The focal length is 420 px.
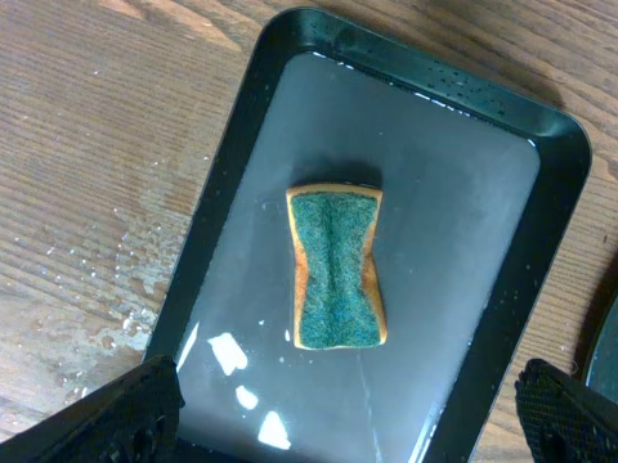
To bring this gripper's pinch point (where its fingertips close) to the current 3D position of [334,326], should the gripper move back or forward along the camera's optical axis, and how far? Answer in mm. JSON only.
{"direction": "forward", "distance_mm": 141}

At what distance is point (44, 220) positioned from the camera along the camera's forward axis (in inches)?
10.45

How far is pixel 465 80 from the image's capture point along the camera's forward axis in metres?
0.213

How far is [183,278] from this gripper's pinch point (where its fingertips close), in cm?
17.2

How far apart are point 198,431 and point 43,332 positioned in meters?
0.113

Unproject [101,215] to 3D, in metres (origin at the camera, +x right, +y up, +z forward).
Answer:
(-0.124, 0.010, 0.264)

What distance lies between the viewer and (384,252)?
0.257 metres

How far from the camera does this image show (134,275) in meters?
0.266

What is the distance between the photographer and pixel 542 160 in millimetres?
245

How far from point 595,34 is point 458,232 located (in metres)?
0.150

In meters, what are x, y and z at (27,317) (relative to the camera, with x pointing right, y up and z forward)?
(-0.171, -0.052, 0.270)

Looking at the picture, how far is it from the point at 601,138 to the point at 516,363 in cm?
15.4

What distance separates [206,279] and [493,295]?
0.178m

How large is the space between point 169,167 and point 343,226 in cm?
11.2

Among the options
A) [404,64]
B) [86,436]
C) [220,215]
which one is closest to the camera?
[86,436]

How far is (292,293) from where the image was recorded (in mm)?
261

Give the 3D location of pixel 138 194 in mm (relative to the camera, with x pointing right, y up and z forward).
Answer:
(-102, 22, 262)

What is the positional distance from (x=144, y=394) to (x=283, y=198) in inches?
7.15

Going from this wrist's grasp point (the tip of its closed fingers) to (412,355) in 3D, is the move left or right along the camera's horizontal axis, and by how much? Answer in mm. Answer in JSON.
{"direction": "right", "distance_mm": 58}

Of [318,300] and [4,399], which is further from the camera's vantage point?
[4,399]

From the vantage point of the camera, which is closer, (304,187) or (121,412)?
(121,412)

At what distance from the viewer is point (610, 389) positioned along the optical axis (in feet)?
0.823

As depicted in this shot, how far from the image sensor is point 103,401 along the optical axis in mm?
73

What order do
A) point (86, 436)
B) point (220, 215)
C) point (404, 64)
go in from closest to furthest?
1. point (86, 436)
2. point (404, 64)
3. point (220, 215)

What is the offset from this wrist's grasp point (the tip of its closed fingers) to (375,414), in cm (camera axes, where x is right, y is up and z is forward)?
(3.5, -8.4, 17.0)

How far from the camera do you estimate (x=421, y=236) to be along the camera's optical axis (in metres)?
0.255

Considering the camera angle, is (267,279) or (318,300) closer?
(318,300)
